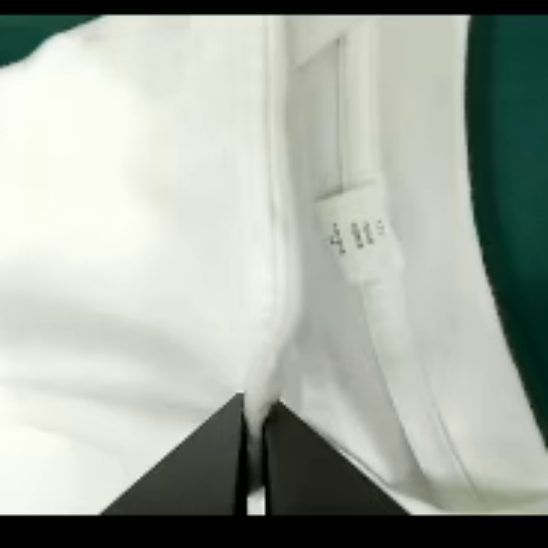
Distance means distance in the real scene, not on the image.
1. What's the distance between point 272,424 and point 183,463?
2.5 centimeters
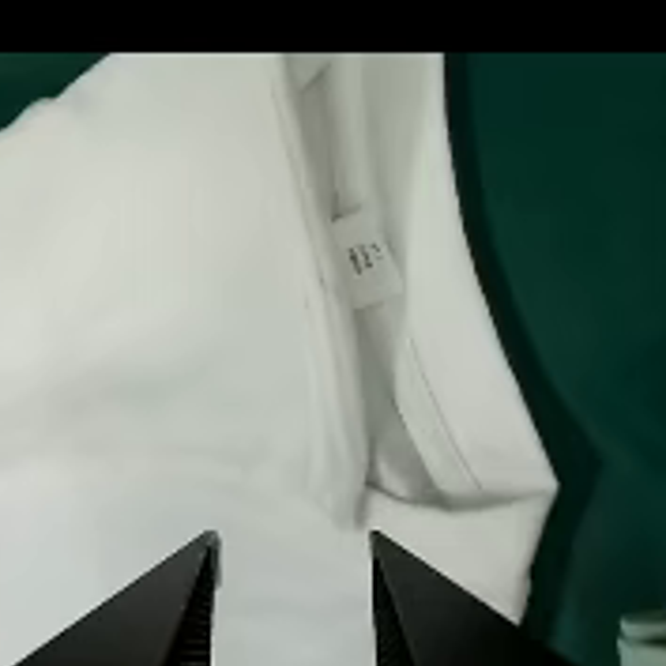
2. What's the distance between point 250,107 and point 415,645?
19.9 centimeters
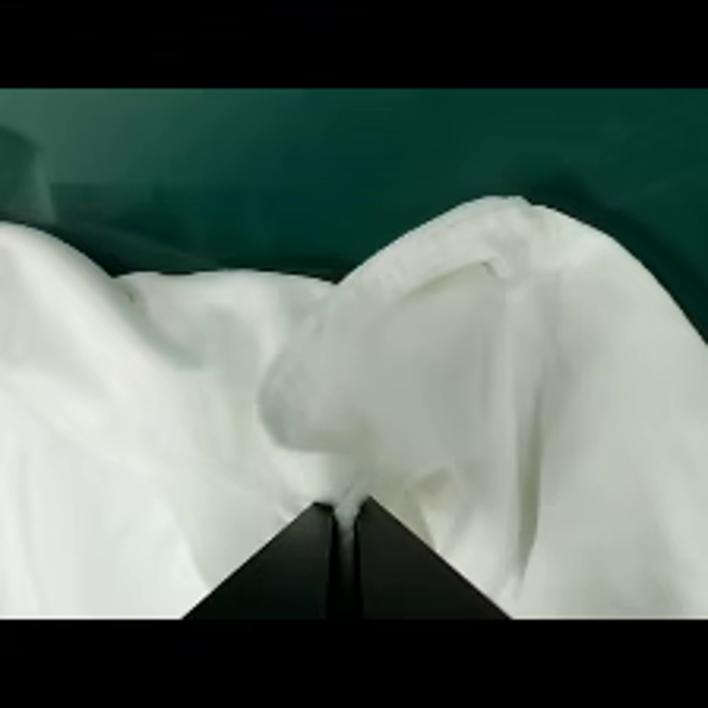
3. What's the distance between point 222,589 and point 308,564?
1.6 centimeters
